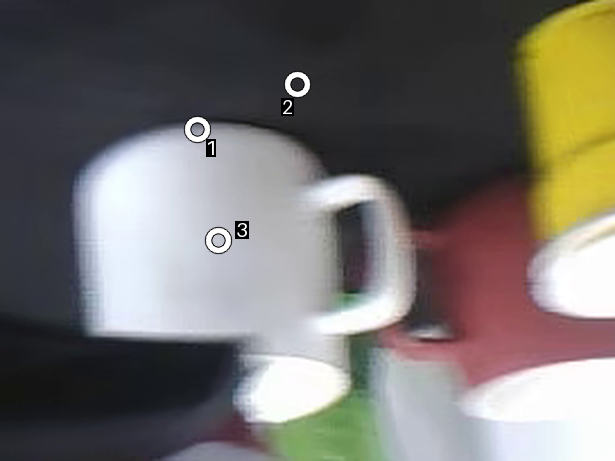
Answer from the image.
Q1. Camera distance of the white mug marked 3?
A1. 14.0 inches

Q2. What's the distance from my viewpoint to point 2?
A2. 14.2 inches

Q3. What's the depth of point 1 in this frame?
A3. 14.7 inches

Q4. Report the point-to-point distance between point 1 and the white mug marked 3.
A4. 1.6 inches

